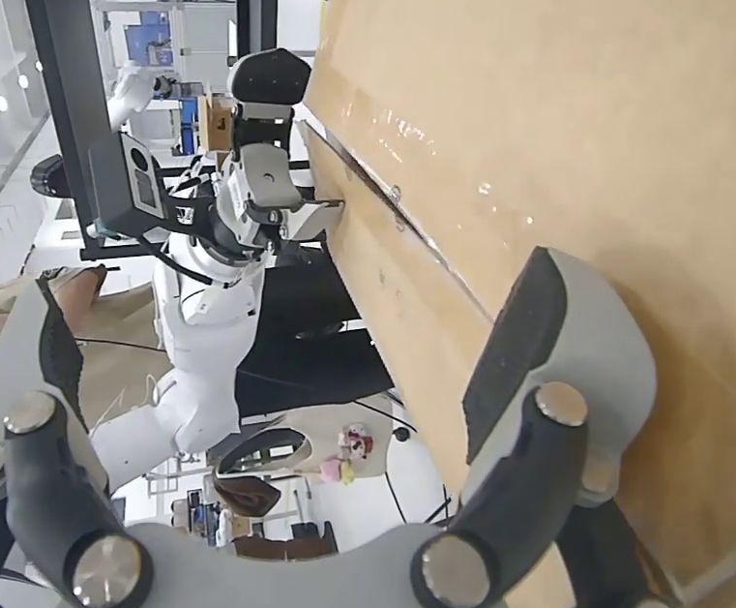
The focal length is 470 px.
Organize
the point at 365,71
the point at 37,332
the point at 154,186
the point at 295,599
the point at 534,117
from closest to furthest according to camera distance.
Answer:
the point at 295,599 < the point at 37,332 < the point at 534,117 < the point at 365,71 < the point at 154,186

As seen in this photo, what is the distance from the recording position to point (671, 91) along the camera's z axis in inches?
3.43

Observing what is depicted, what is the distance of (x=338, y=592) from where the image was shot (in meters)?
0.07

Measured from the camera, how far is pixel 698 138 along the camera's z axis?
0.08 m

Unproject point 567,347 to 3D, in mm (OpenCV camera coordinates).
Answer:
(30, 7, 80)

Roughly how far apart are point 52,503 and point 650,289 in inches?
4.16

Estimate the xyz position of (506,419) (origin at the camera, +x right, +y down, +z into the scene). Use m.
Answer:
(0.020, 0.018, 0.078)

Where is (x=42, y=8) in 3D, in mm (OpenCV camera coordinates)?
(-447, -395, 531)

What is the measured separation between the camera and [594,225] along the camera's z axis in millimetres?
105

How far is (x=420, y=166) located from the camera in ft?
0.56

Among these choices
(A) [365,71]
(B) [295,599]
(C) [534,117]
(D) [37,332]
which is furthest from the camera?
(A) [365,71]

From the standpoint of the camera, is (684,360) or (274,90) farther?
(274,90)

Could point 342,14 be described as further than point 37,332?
Yes

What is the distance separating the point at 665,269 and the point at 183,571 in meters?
0.09

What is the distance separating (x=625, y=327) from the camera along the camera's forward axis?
0.08 m

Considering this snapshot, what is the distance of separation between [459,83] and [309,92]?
0.21 m

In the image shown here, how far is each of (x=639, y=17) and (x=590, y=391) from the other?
0.07m

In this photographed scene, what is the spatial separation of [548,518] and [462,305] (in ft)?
0.31

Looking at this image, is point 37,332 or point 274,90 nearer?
point 37,332

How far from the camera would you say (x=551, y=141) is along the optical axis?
0.11 metres

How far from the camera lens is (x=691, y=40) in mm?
83

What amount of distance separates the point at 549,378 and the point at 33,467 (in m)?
0.08

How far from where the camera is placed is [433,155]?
162 mm
